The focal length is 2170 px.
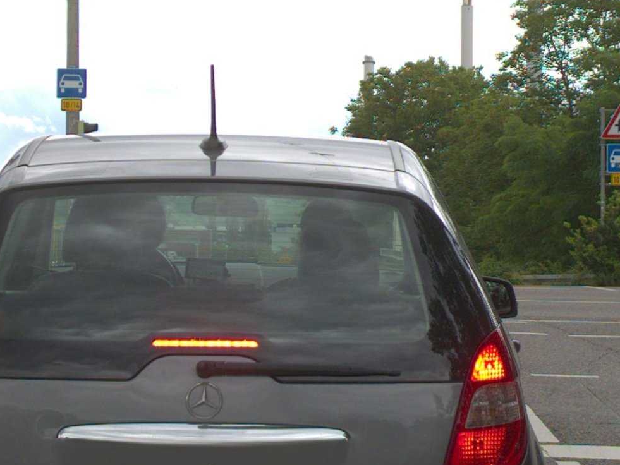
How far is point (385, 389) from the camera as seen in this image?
510 centimetres

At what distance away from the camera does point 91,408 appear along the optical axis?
5.06 meters

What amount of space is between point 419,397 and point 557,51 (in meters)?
70.6

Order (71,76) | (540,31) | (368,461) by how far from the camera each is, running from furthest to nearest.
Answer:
(540,31) → (71,76) → (368,461)

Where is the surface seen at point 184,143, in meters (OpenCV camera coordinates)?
(-0.34, -0.24, 5.90)

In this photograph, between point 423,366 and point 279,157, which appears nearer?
point 423,366

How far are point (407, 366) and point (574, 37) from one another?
235 ft

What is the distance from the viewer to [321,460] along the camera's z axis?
16.7 feet

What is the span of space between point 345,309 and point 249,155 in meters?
0.53

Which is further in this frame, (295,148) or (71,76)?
(71,76)

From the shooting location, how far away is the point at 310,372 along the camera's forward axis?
518cm

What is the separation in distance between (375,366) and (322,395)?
0.21 m

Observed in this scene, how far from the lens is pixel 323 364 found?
5.15 meters

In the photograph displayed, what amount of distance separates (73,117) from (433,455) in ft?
128

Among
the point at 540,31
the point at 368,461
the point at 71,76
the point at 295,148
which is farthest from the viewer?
the point at 540,31

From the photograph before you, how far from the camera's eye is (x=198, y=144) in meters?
6.10

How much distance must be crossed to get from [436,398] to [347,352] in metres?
0.43

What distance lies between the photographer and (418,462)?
16.7ft

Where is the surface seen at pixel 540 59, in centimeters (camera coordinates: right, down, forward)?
(787, -588, 7374)

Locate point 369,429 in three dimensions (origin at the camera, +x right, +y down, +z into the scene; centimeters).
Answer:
(14, 46, 508)

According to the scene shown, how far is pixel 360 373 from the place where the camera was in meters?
5.23

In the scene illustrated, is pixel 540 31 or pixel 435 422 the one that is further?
pixel 540 31

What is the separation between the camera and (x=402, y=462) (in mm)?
5091
